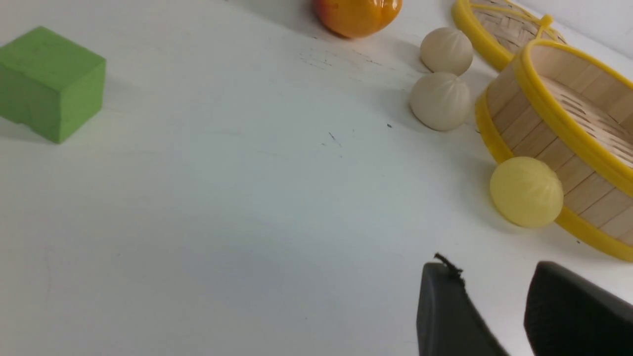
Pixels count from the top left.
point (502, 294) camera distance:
27.9 cm.
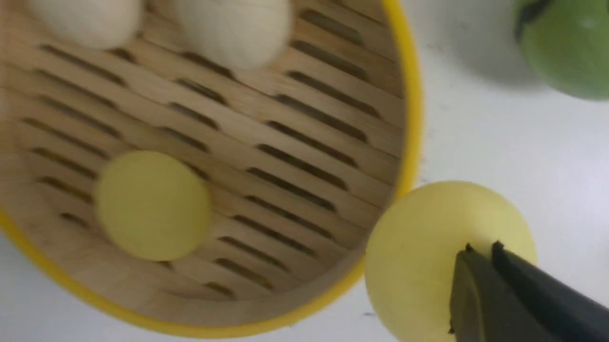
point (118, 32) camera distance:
20.3 cm.
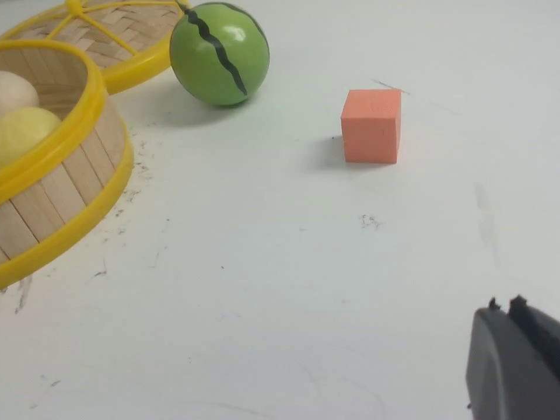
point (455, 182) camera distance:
31.6 cm.
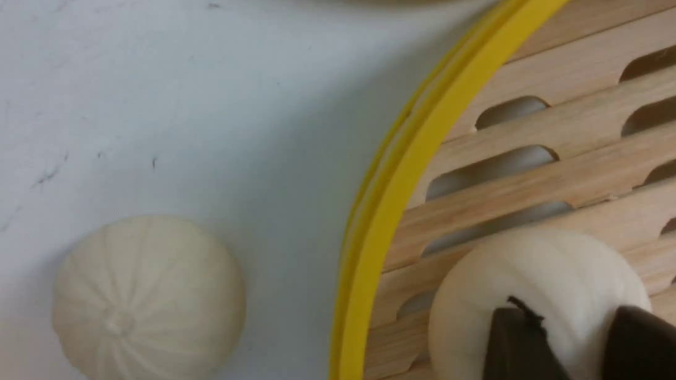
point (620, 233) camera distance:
14.2 cm.
